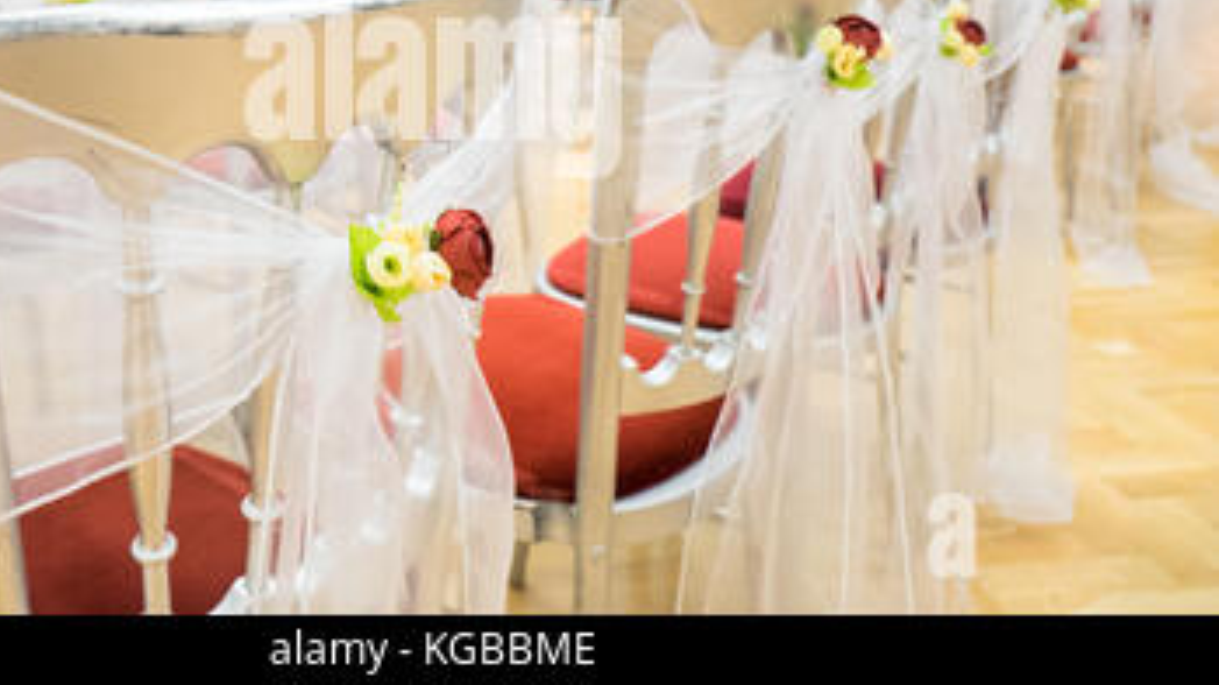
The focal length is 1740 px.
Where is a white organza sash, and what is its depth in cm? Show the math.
Location: (794, 316)
Edge pixels: (766, 36), (822, 609)
Apparent span = sqrt((822 - 766)**2 + (609 - 36)**2) = 576 px
Actual span ~ 54.9 cm
Distance = focal length * actual span / apparent span = 1740 * 54.9 / 576 = 165.8 cm
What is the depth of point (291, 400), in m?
1.185
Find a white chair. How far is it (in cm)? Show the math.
Location: (165, 319)
Edge pixels: (117, 606), (214, 5)
Apparent span = sqrt((214 - 117)**2 + (606 - 5)**2) = 609 px
Actual span ~ 39.0 cm
Distance = focal length * actual span / apparent span = 1740 * 39.0 / 609 = 111.4 cm
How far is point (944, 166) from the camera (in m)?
1.818
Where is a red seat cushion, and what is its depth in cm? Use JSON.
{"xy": [57, 553], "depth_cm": 136.9}
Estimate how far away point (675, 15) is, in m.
1.422
